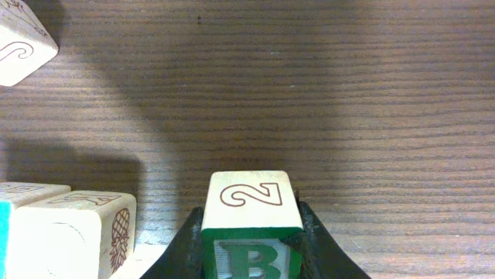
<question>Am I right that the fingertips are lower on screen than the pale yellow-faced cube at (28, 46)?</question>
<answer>Yep.</answer>
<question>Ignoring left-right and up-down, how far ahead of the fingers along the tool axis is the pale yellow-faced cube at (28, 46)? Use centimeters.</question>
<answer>3.5 cm.</answer>
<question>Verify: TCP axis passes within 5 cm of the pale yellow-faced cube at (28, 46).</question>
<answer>Nope.</answer>
